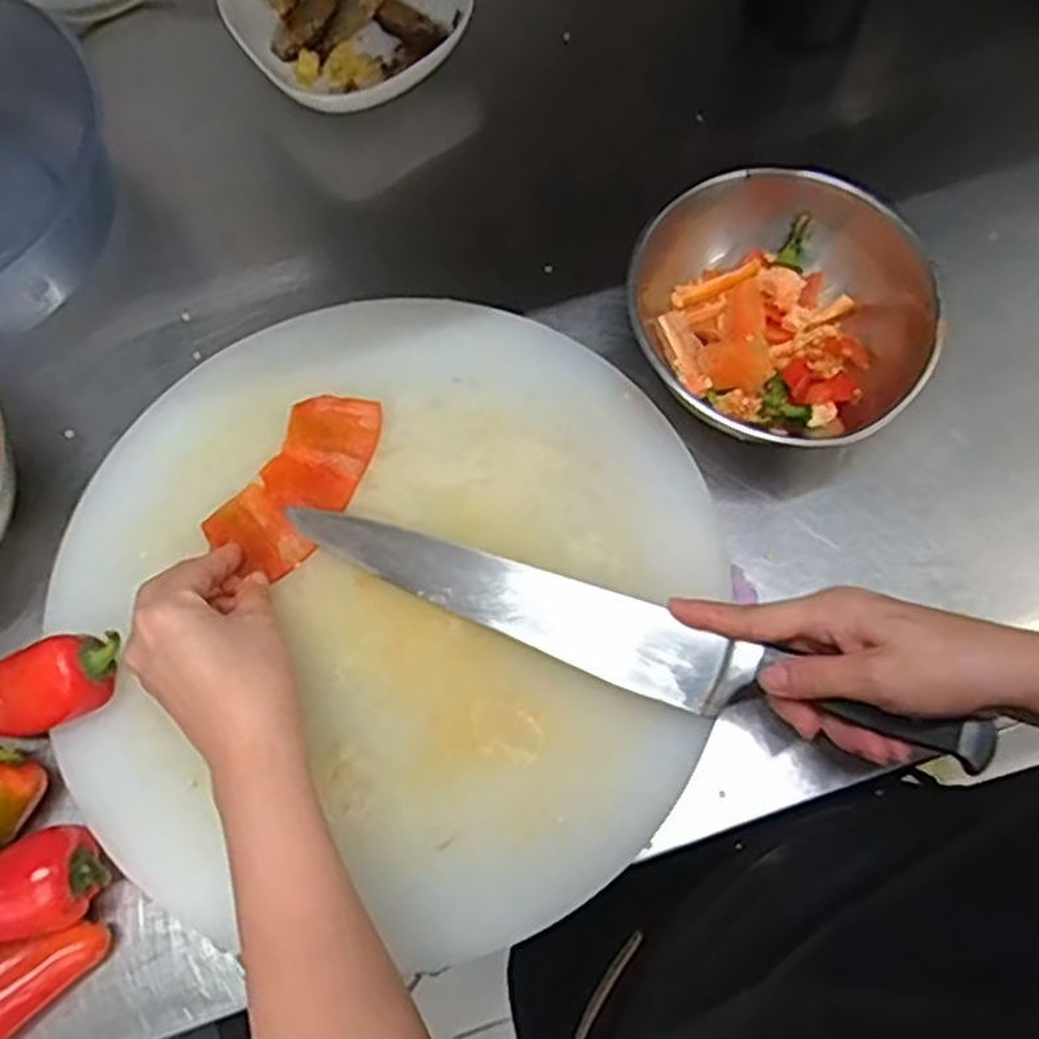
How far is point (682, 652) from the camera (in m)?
0.423
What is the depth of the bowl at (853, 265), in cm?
49.2
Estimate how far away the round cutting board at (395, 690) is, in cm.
46.9
